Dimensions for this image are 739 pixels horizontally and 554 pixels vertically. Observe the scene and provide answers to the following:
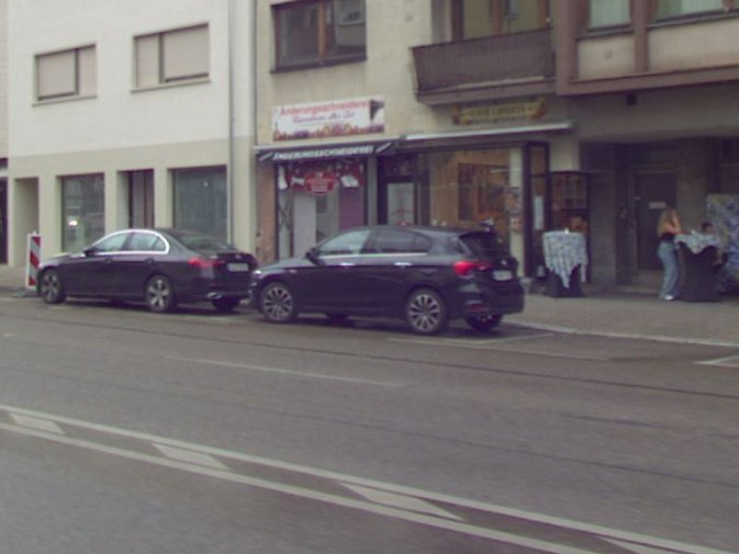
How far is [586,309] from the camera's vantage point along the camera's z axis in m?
18.7

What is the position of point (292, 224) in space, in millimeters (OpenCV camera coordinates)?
(-1735, -1146, 24161)

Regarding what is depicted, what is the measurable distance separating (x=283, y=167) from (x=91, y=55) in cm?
742

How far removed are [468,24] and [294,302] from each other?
35.6ft

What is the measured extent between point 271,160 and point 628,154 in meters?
7.35

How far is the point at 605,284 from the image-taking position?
21.3 m

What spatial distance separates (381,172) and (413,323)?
795 centimetres

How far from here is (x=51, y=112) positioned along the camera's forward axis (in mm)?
28213

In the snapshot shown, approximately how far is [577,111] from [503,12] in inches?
282

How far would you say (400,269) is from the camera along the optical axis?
15.3 metres

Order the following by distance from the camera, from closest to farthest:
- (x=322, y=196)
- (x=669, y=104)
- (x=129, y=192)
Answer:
1. (x=669, y=104)
2. (x=322, y=196)
3. (x=129, y=192)

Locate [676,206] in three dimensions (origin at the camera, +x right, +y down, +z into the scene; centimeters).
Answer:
(549, -126, 2034)

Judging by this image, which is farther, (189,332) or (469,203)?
(469,203)

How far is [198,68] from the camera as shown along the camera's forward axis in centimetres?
2512

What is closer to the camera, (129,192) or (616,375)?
(616,375)

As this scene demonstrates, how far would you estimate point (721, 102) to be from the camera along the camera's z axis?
1810cm

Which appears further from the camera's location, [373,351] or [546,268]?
[546,268]

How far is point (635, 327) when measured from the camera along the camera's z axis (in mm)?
16771

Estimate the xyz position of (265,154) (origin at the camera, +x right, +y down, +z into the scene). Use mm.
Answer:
(-2299, -2604, 23615)

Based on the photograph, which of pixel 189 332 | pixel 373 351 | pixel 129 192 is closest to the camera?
pixel 373 351

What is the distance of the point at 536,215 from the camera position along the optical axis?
20489 mm

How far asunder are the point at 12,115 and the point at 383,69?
491 inches

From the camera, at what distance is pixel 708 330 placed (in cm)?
1623
